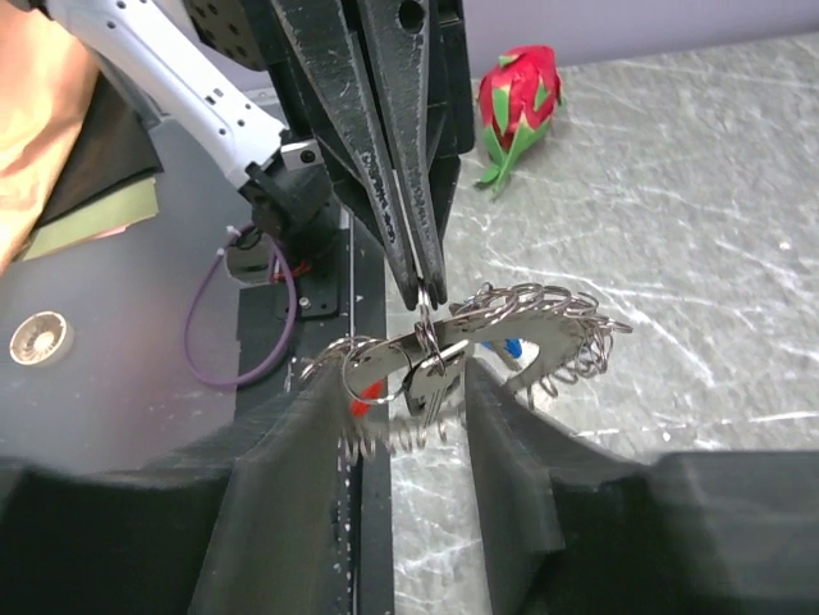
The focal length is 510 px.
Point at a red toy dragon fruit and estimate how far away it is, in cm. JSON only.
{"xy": [518, 95], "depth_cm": 56.6}
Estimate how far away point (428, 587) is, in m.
0.420
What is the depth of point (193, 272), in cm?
59.7
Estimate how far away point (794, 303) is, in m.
0.502
